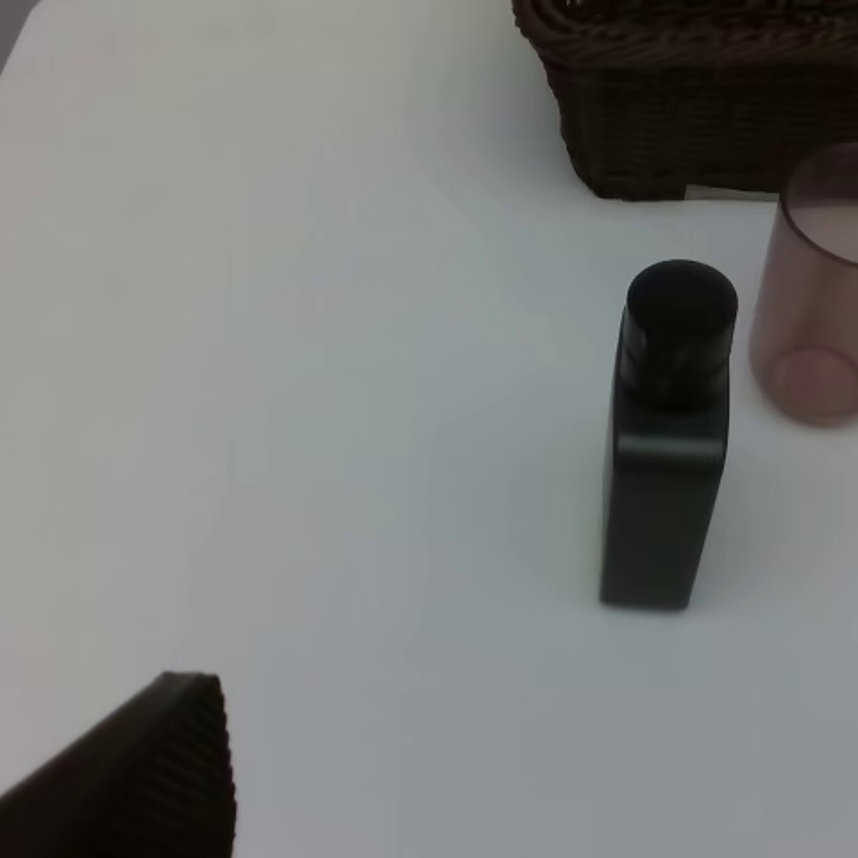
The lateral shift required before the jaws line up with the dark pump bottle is 0.03 m to the right.
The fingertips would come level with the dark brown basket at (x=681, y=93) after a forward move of 0.36 m.
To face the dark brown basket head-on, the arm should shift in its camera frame up.
